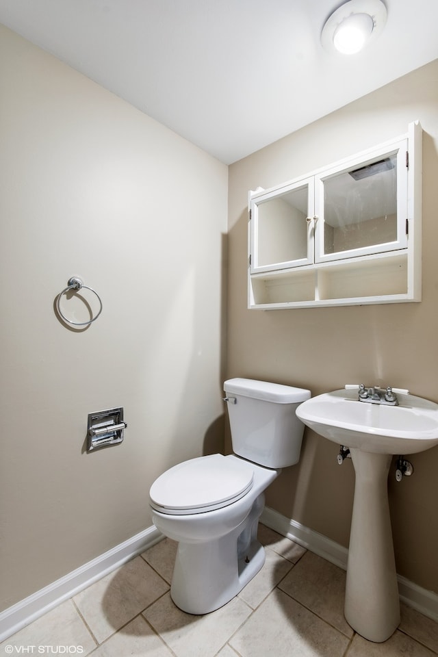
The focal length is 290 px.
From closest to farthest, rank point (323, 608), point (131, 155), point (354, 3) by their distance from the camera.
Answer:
point (354, 3), point (323, 608), point (131, 155)

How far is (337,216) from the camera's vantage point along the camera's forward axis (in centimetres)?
136

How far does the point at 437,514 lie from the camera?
117 cm

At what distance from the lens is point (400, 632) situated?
1.10 m

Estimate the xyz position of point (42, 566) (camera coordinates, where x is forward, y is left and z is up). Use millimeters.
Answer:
(1184, 711, -959)

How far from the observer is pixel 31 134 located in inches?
45.2

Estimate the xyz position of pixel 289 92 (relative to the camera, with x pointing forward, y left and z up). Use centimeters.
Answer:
(137, -33, 110)

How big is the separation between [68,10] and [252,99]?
2.60 ft

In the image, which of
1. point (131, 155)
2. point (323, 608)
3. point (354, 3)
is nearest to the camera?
point (354, 3)

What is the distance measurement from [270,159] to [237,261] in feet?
2.02

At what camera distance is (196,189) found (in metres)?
1.77

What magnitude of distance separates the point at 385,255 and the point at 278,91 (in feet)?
3.02

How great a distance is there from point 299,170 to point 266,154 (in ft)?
0.95

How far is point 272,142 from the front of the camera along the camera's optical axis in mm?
1724

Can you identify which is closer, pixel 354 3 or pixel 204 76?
pixel 354 3

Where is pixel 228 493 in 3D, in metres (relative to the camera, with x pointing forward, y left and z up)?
(1.14, -0.04, -0.64)

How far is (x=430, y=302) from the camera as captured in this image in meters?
1.19

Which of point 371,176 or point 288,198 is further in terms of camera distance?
point 288,198

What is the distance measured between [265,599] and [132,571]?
2.03 feet

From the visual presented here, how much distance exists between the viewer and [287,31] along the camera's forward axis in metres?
1.09

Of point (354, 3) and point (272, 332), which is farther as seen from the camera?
point (272, 332)

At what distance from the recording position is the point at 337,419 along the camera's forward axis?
4.15ft

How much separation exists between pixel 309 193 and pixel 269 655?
1.83 metres
